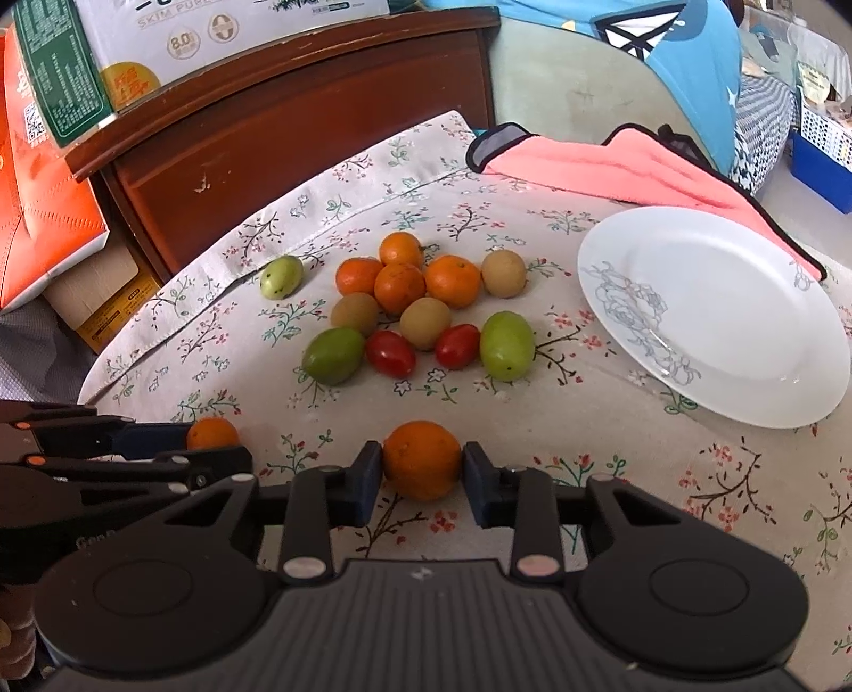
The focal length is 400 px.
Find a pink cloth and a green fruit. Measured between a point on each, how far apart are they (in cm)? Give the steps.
Pink cloth: pixel (634, 169), depth ≈ 28.5 cm
Green fruit: pixel (507, 342), depth ≈ 18.3 cm
Offset across the image ≈ 21.8 cm
Depth offset = 28.5 - 18.3 = 10.2 cm
Total distance = √(offset across the image² + depth offset²) = √(21.8² + 10.2²) = 24.1 cm
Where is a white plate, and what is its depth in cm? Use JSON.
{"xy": [708, 304], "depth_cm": 19.9}
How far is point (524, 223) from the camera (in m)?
0.286
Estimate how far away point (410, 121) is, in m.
0.389
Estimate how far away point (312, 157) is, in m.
0.342
